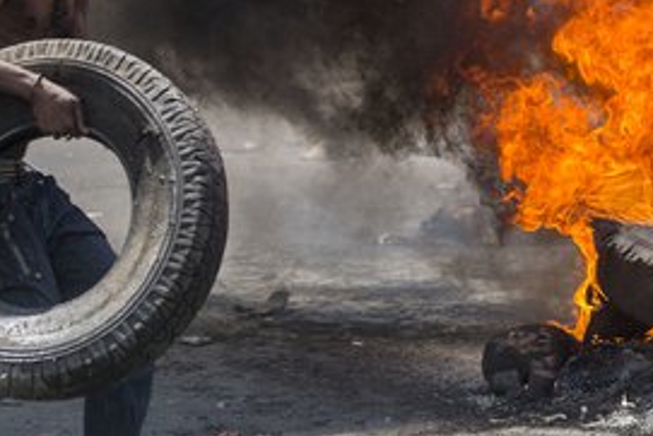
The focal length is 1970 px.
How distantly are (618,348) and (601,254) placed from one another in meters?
0.37

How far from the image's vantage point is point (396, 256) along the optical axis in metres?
9.91

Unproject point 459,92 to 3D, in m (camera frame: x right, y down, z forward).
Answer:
(0.59, -0.56, 8.78)

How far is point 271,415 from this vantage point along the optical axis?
23.2ft

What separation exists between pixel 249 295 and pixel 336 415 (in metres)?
2.03

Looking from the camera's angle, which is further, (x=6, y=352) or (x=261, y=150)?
(x=261, y=150)

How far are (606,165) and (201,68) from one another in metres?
2.88

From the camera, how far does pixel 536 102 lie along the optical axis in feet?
26.5

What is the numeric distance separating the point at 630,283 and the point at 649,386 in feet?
1.20

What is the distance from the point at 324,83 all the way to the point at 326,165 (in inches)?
127

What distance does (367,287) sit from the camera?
9.19 meters

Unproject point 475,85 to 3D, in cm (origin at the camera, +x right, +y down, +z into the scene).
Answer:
(65, -58, 863)

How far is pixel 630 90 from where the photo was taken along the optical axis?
25.3 feet

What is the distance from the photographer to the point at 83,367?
17.3 feet

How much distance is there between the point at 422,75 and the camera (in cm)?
891

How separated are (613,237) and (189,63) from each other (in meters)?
3.36

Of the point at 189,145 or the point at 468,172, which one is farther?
the point at 468,172

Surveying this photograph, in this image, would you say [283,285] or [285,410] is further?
[283,285]

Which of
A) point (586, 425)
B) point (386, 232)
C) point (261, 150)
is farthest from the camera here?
point (261, 150)

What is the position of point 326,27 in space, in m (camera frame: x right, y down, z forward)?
(0.00, -0.89, 9.21)

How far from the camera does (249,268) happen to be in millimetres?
9624

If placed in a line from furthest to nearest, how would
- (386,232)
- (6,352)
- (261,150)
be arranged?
(261,150), (386,232), (6,352)

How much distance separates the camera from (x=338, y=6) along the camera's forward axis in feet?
30.0
